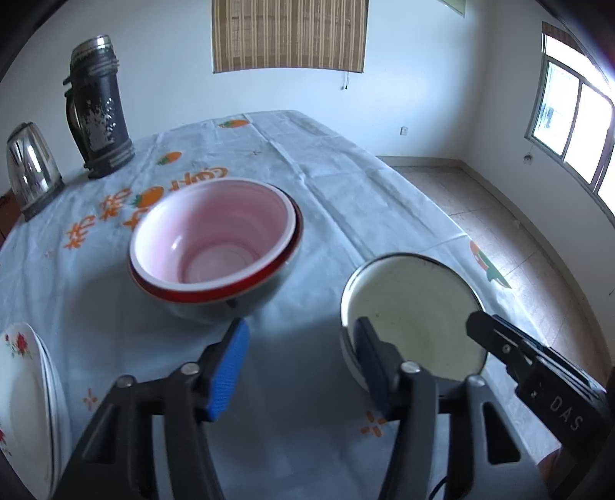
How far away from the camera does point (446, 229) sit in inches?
10.08

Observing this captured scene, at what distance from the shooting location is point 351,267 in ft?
0.69

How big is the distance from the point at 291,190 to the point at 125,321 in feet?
0.79

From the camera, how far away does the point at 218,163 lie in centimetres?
34.8

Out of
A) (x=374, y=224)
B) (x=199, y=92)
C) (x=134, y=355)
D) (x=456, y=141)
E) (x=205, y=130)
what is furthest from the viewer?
(x=456, y=141)

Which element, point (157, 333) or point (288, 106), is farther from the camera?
point (288, 106)

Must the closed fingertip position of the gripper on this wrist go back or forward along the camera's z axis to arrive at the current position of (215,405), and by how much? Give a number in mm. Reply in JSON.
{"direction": "back", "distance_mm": 67}

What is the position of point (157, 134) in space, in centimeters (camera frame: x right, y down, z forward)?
(-41.7, -37.7, 51.8)

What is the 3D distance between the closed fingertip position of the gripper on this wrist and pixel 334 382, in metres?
0.05

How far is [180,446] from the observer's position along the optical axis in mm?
41

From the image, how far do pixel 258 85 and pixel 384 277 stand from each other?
1.79m

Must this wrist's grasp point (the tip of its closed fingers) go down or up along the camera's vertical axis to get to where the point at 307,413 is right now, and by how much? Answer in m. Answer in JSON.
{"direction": "down", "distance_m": 0.061}

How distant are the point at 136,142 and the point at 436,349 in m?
0.78

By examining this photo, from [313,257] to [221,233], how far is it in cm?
8.5

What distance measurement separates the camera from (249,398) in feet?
0.43

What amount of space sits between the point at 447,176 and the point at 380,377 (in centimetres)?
307.9

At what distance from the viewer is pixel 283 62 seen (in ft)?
4.12

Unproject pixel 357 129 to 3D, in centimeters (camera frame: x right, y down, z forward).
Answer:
(51.6, -121.4, 184.6)

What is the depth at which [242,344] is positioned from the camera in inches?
4.14

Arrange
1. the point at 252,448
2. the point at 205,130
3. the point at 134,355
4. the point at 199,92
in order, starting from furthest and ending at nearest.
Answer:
the point at 199,92 → the point at 205,130 → the point at 134,355 → the point at 252,448

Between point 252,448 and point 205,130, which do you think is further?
point 205,130

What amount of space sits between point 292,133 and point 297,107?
1444 mm

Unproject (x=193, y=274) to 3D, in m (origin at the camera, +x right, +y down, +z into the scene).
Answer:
(-0.088, 0.009, 0.179)

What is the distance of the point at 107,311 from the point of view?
0.16m

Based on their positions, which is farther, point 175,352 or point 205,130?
point 205,130

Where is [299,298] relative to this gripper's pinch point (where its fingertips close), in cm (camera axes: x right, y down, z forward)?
(-0.1, -0.6, 5.6)

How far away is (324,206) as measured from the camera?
0.893 feet
